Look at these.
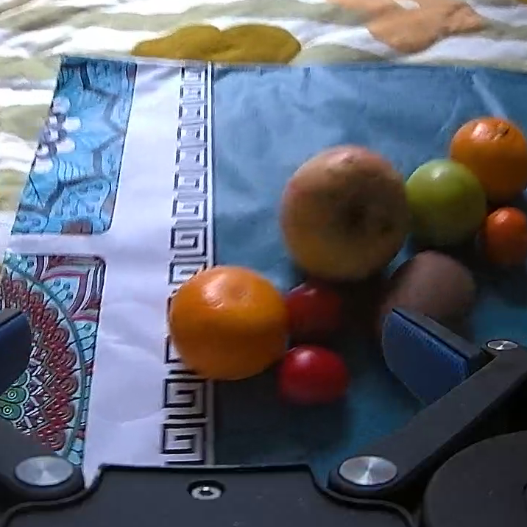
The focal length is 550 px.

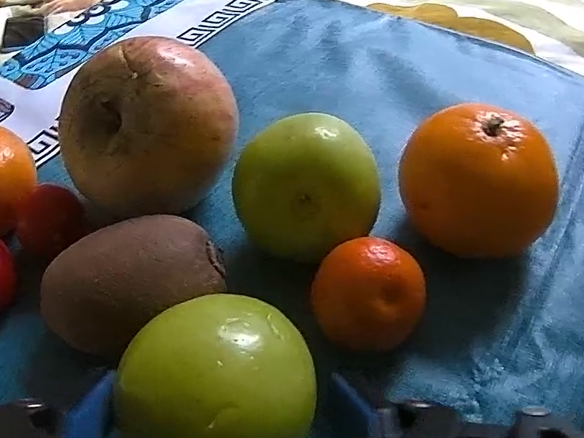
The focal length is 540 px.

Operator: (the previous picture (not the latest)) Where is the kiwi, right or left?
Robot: right
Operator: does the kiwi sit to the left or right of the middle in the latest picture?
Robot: left
